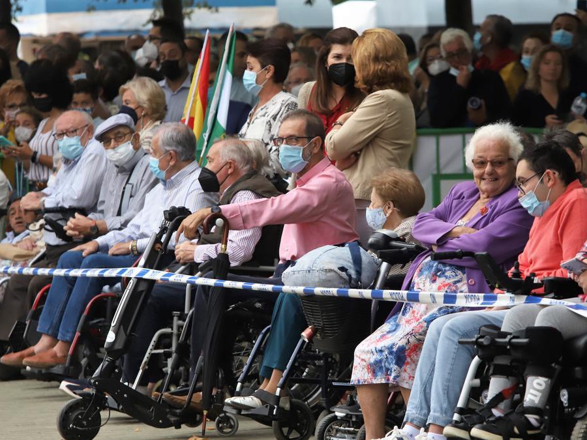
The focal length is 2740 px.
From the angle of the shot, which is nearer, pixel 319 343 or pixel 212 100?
pixel 319 343

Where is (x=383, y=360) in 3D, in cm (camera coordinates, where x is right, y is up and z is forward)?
(42, -65, 1259)

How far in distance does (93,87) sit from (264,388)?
1118 centimetres

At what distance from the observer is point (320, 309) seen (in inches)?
530

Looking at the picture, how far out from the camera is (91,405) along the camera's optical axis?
1501cm

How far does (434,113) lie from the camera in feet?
72.1

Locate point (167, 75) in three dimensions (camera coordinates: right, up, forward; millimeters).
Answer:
(-1131, 1304, 24660)

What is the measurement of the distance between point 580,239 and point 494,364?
4.29 feet

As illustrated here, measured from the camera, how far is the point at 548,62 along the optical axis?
22.2m

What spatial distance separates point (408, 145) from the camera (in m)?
16.0

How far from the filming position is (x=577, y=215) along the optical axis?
1204 centimetres

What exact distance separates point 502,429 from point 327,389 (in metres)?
3.67

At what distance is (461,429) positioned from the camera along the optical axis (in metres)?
10.7

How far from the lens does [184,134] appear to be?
1805 centimetres

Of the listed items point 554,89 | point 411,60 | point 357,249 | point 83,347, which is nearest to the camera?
point 357,249

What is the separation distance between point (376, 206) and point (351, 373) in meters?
1.25

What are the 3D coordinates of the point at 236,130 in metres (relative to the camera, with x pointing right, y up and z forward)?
(-0.45, 0.71, 21.70)

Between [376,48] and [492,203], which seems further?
[376,48]

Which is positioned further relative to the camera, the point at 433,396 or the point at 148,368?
the point at 148,368

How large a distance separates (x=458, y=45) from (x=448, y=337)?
11.5 m

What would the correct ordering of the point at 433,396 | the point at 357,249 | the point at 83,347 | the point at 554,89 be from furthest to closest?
the point at 554,89
the point at 83,347
the point at 357,249
the point at 433,396

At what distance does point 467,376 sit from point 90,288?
723 cm

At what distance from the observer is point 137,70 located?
27646 millimetres
